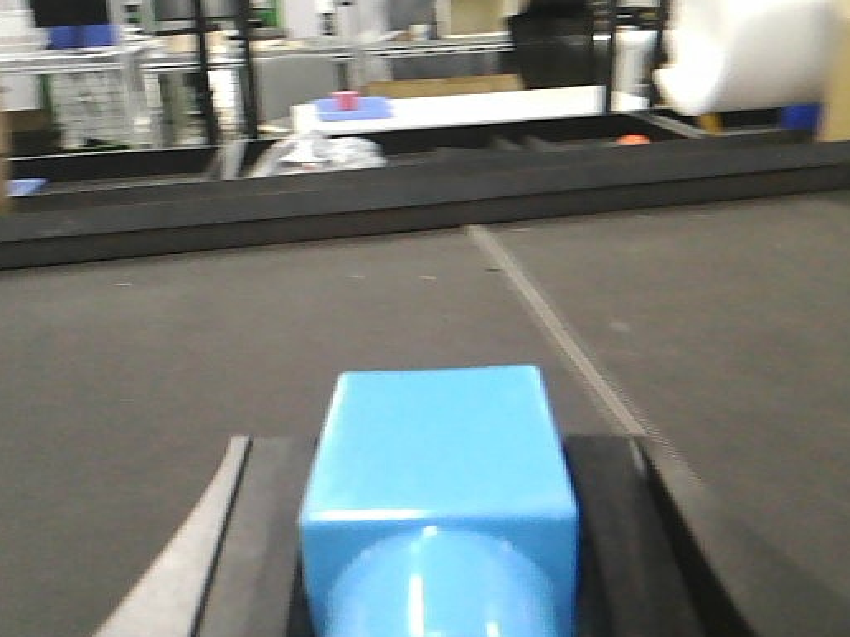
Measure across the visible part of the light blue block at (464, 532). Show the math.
True size ≈ 2.9 cm
Endpoints: (301, 532), (576, 532)
Size in pixels = 576 - 301 = 275 px
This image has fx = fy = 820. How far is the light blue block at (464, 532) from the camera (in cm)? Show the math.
Distance from the camera = focal length * true size / size in pixels = 820 * 2.9 / 275 = 8.6 cm
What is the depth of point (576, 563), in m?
0.09
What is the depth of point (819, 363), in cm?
75.9
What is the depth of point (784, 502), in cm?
57.4
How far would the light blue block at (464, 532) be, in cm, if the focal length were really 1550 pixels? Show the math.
Distance from the camera = focal length * true size / size in pixels = 1550 * 2.9 / 275 = 16.3 cm
